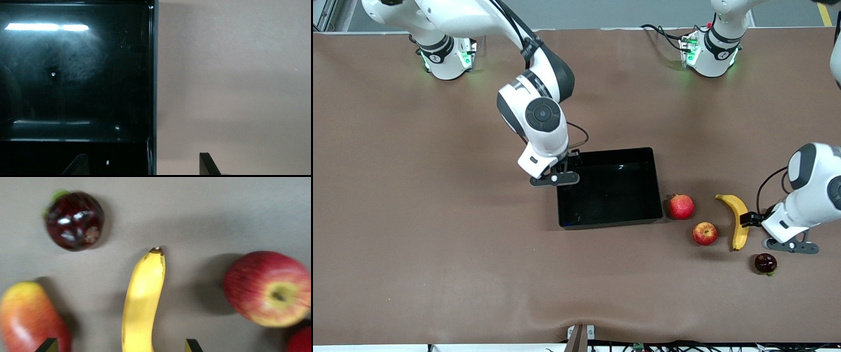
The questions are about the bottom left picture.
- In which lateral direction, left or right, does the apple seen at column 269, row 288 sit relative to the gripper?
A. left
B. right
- B
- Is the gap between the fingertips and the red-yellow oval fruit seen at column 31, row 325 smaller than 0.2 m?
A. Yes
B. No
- A
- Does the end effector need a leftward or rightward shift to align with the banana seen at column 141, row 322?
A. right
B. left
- A
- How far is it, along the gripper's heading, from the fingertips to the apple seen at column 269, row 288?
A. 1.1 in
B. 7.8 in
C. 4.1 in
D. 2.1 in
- A
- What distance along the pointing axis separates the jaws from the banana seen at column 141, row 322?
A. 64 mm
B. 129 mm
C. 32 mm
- A
